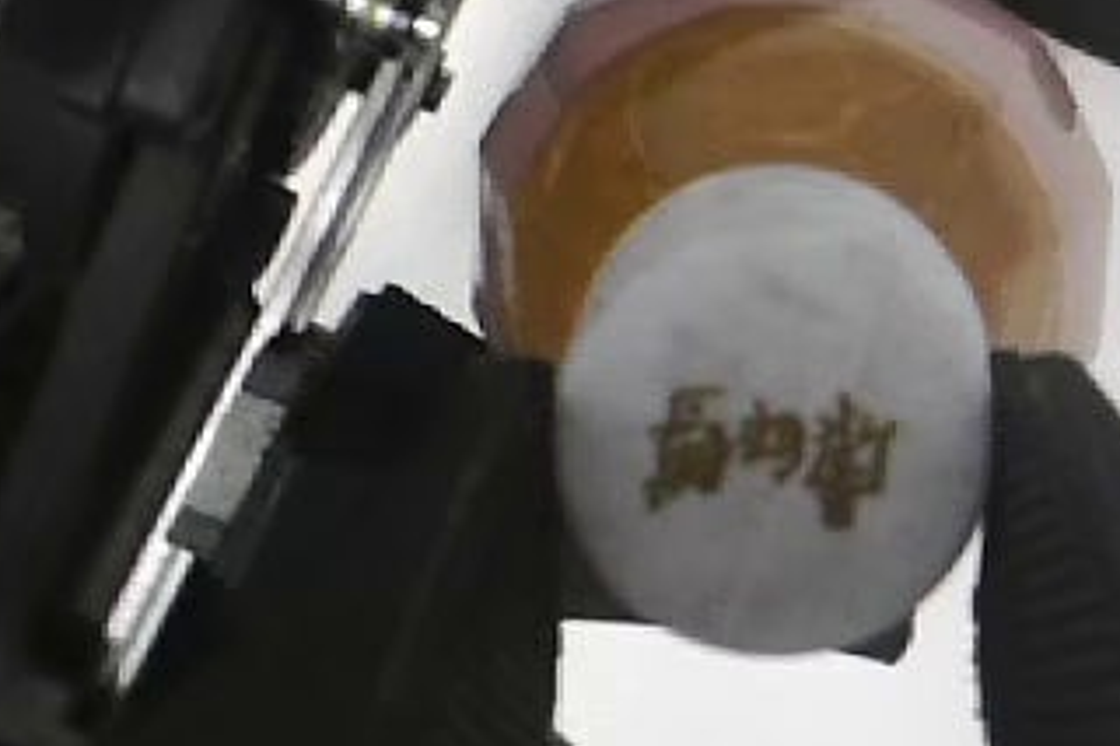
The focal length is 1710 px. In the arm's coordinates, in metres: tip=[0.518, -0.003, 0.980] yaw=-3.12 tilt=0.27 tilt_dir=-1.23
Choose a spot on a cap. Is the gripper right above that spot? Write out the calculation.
Cap: pixel (775, 453)
Where the gripper would land: (775, 493)
Gap right in the image ~ 0.000 m
Gap up in the image ~ 0.006 m
Image right, in the arm's axes = (cos(yaw), sin(yaw)) = (cos(-3.12), sin(-3.12)) = (-1.000, -0.022)
Image up, in the arm's axes = (-sin(yaw), cos(yaw)) = (0.022, -1.000)
Move = gap right * image right + gap up * image up = 0.000 * (-1.000, -0.022) + 0.006 * (0.022, -1.000) = (0.000, -0.006) m
Target = tip + move = (0.518, -0.003) + (0.000, -0.006) = (0.518, -0.009) m
Distance to move = sqrt(0.000**2 + (-0.006)**2) = 0.006 m
Lined up (within 0.02 m)? 0.006 < 0.02, so yes
